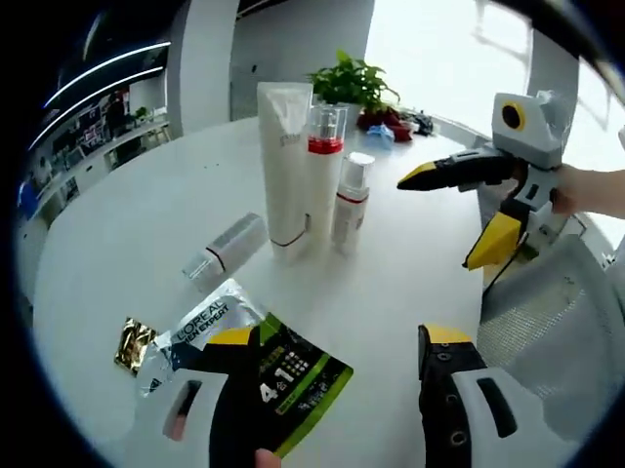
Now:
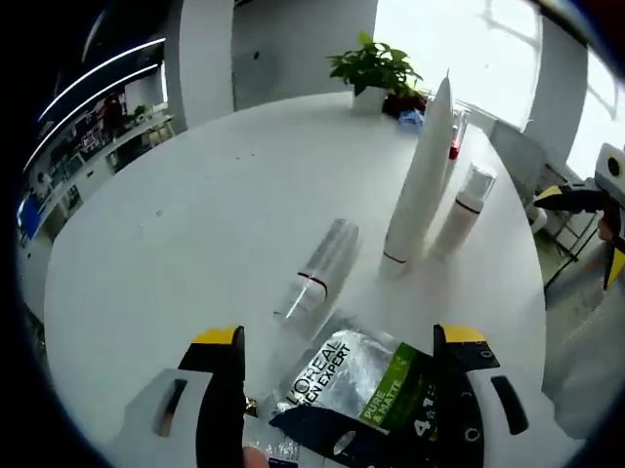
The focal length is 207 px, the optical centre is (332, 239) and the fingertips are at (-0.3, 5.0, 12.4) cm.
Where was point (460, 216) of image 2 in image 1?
[342, 208]
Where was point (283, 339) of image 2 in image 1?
[188, 296]
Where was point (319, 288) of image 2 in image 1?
[215, 259]
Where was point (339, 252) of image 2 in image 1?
[240, 236]
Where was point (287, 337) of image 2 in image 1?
[191, 295]
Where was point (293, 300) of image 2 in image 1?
[197, 266]
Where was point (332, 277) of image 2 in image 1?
[229, 254]
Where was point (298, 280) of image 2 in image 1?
[204, 253]
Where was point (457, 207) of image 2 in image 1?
[338, 199]
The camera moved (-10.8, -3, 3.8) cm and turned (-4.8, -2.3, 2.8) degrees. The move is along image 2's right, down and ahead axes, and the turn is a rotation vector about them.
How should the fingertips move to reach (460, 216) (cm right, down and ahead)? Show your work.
Same point in image 1: (342, 208)
Lens distortion: too large to triangulate
Depth ~ 17.2 cm
Right of the camera ~ 12.3 cm
Down from the camera ~ -2.2 cm
From the fingertips = (right, down, depth) - fingertips = (12.3, -2.2, 17.2) - (-0.3, 5.0, 12.4) = (12.6, -7.2, 4.8) cm
Between the fingers? no
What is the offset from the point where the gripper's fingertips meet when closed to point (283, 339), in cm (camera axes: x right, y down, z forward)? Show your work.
Same point in image 1: (188, 296)
Lens distortion: too large to triangulate
Depth ~ 15.6 cm
Right of the camera ~ -4.1 cm
Down from the camera ~ 8.4 cm
From the fingertips = (right, down, depth) - fingertips = (-4.1, 8.4, 15.6) - (-0.3, 5.0, 12.4) = (-3.8, 3.4, 3.2) cm
Between the fingers? no
